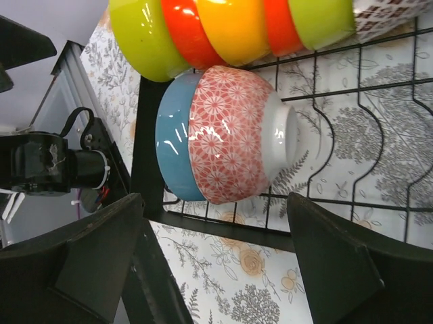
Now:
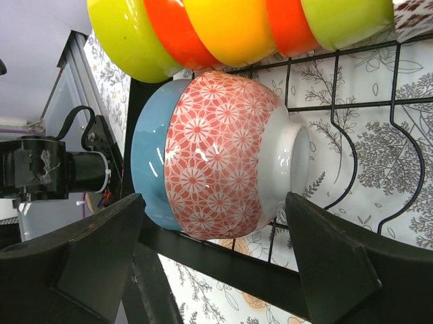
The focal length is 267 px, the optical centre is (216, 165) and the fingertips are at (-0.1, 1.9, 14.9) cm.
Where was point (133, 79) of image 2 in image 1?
[143, 78]
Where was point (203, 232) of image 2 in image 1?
[216, 192]
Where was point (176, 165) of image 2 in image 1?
[198, 132]
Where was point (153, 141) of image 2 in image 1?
[178, 116]
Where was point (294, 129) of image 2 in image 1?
[286, 108]
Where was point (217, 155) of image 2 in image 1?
[231, 123]
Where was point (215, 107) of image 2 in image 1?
[227, 88]
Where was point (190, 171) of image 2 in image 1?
[209, 137]
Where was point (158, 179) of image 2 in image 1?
[182, 144]
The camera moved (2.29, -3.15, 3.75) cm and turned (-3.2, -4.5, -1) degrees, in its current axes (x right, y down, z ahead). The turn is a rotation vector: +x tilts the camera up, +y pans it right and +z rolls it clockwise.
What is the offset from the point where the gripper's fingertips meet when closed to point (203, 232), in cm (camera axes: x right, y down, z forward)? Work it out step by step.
Same point in image 1: (216, 192)
Lens distortion: small
With the camera's turn undone = (216, 192) rotated by (3.2, 4.5, 1) degrees = (237, 177)
Shift in y = 177 - 232 = -55 px
Pixels from centre = 177 - 165 = 12 px
Depth = (focal length * move down - pixels from centre * move ahead) / shift = (267 * (-3.15) - 12 * 3.75) / (-55) = (-841.05 - 45) / (-55) = -886.05 / (-55) = 16.1 cm
Right of the camera = (x - centre x) * depth / focal length = (203 - 216) * 16.1 / 267 = -0.8 cm
Down from the camera = (y - centre y) * depth / focal length = (232 - 165) * 16.1 / 267 = 4.0 cm
Offset = (right, down, depth) - fingertips = (-0.8, 4.0, 16.1) - (-0.1, 1.9, 14.9) = (-0.7, 2.1, 1.2) cm
Between the fingers? no
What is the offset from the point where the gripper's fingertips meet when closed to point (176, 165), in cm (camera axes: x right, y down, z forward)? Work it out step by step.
Same point in image 1: (198, 132)
Lens distortion: small
With the camera's turn undone = (198, 132) rotated by (3.2, 4.5, 1) degrees = (220, 117)
Shift in y = 117 - 165 = -48 px
Pixels from centre = 117 - 165 = -48 px
Depth = (focal length * move down - pixels from centre * move ahead) / shift = (267 * (-3.15) - (-48) * 3.75) / (-48) = (-841.05 - (-180)) / (-48) = -661.05 / (-48) = 13.8 cm
Right of the camera = (x - centre x) * depth / focal length = (176 - 216) * 13.8 / 267 = -2.1 cm
Down from the camera = (y - centre y) * depth / focal length = (165 - 165) * 13.8 / 267 = 0.0 cm
Offset = (right, down, depth) - fingertips = (-2.1, 0.0, 13.8) - (-0.1, 1.9, 14.9) = (-2.0, -1.9, -1.1) cm
Between the fingers? no
